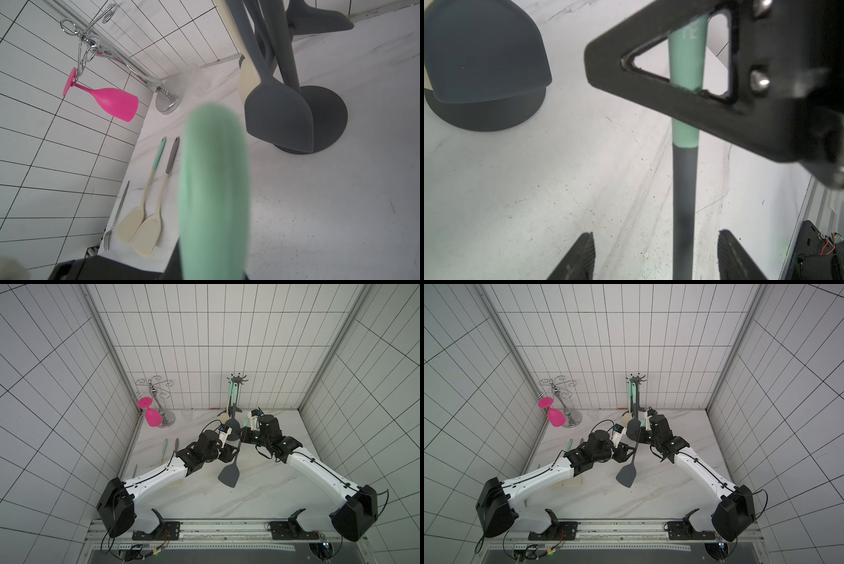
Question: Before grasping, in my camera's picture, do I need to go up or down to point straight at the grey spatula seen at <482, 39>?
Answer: I'd say up.

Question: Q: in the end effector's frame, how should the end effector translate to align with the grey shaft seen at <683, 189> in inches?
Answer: Correction is 0.5 in right and 0.7 in up.

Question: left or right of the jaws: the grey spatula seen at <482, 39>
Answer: Left, I think.

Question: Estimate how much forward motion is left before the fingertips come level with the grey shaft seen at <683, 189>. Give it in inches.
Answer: It's 0.4 in.

